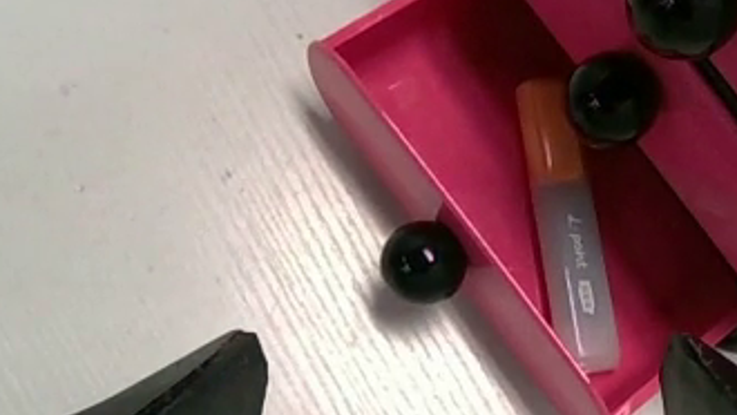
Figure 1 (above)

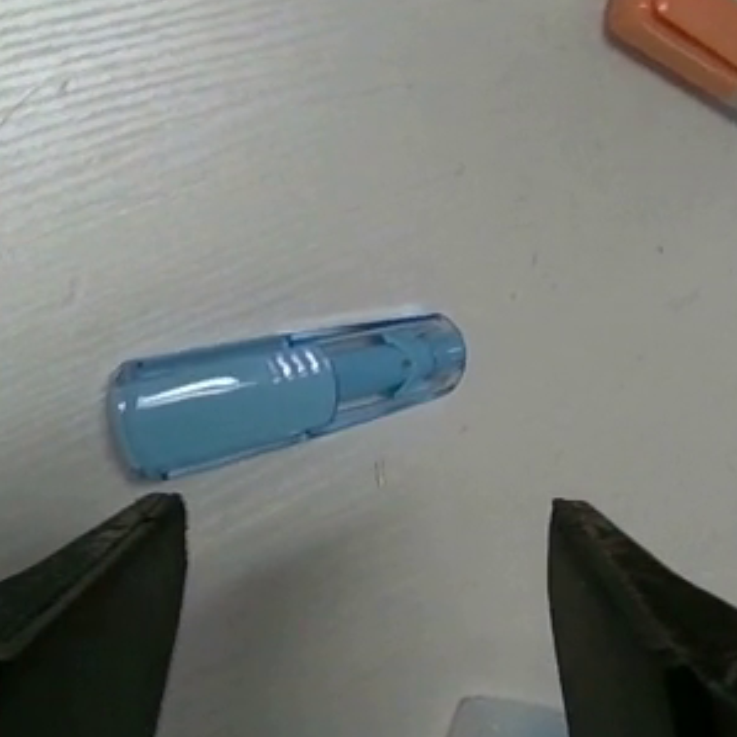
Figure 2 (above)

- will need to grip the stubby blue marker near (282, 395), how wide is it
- 2.5 cm
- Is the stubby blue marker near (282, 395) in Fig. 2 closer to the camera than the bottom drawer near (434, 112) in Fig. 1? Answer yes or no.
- Yes
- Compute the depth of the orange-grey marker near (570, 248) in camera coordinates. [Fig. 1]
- 32.9 cm
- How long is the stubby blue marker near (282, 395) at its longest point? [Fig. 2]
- 8.6 cm
